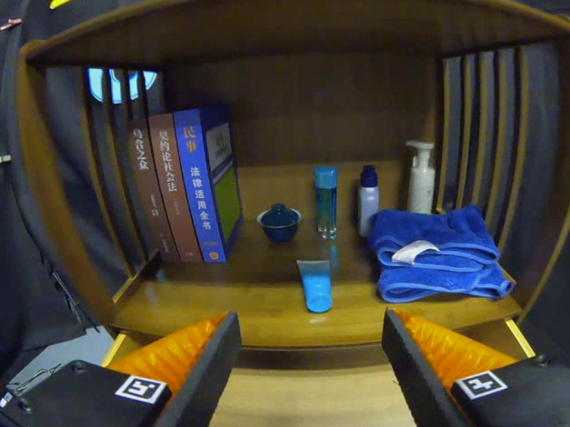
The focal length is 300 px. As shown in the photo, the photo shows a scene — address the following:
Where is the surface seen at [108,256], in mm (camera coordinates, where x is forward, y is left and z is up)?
(1083, 744, -215)

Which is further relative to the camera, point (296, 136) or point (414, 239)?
point (296, 136)

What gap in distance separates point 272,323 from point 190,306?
0.376ft

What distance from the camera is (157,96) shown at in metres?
0.47

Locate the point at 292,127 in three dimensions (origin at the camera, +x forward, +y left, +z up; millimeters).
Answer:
(529, -12, 182)

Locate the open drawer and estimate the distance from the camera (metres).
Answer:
(314, 413), 0.295 metres

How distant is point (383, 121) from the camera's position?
51.1cm

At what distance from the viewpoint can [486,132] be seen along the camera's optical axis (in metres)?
0.35

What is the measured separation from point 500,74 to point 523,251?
0.79 metres

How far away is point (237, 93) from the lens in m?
0.51

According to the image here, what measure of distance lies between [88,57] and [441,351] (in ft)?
1.37

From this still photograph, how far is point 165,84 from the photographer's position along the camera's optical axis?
0.48m

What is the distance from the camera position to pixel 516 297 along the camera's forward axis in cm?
28.2

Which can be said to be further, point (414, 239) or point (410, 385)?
point (414, 239)

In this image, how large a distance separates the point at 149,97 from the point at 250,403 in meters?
0.57

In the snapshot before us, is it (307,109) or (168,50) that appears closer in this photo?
(168,50)

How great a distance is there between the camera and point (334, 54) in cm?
45.9

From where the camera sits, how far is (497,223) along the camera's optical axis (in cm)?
35.2
